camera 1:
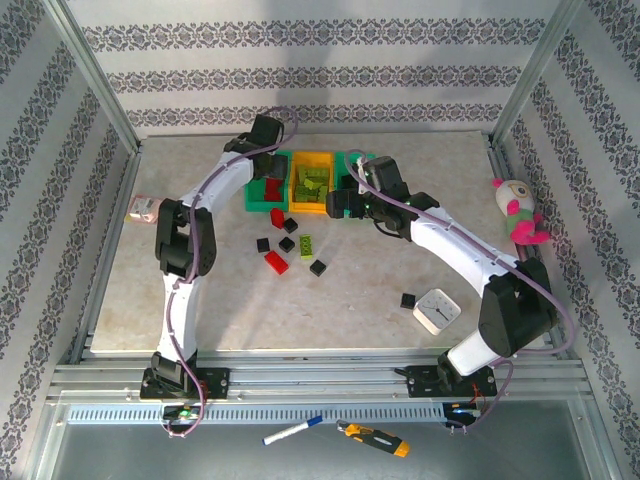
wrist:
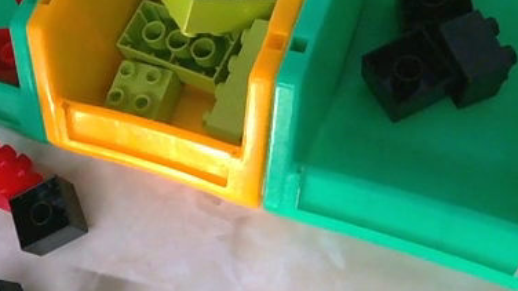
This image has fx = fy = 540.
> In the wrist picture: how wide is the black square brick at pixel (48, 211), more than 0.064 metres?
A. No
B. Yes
A. No
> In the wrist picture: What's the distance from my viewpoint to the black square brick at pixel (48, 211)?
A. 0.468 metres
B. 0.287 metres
B. 0.287 metres
